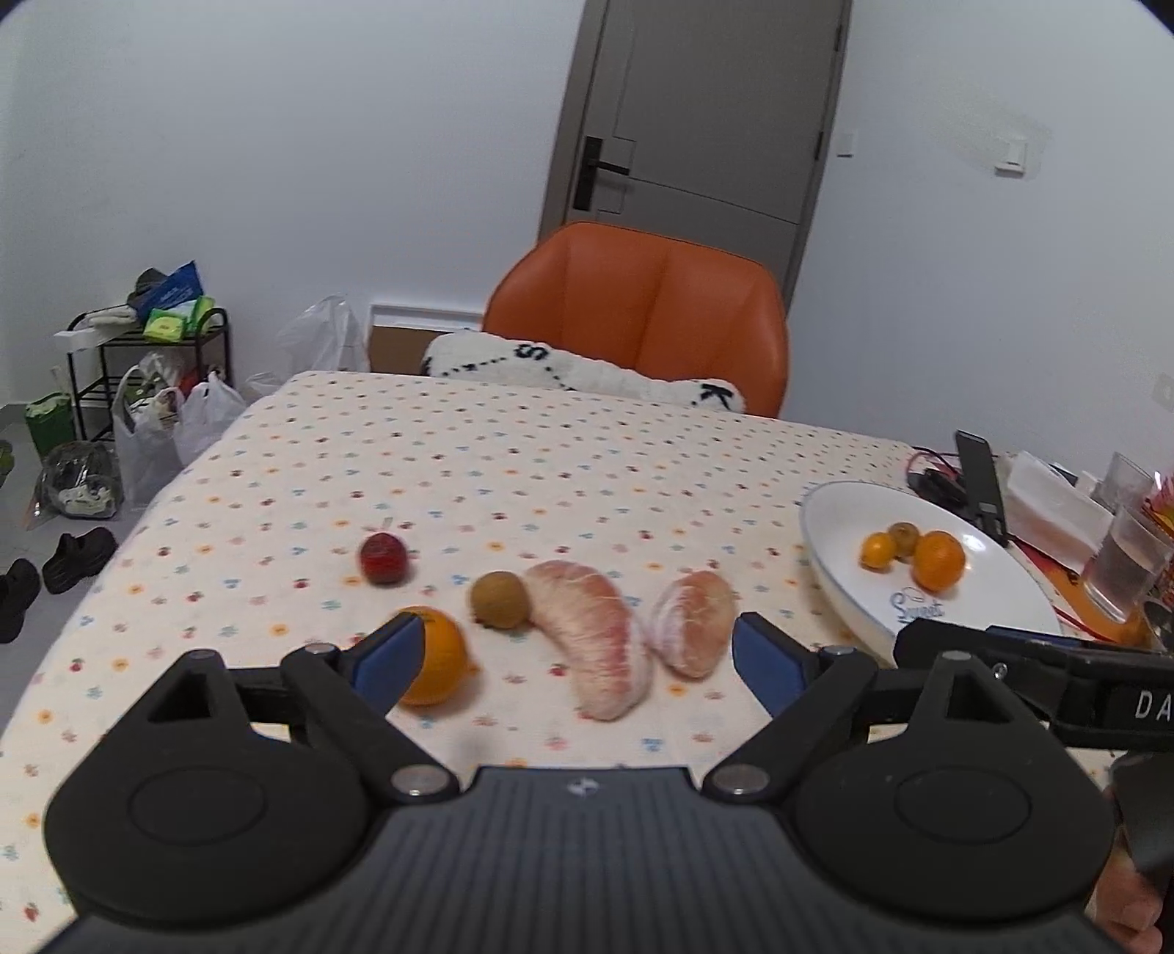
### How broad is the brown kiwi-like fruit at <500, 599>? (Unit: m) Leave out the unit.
0.027

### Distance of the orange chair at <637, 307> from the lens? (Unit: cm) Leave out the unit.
84.4

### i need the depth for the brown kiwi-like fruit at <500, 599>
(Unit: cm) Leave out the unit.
23.7

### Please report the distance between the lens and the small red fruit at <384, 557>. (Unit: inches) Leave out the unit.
9.7

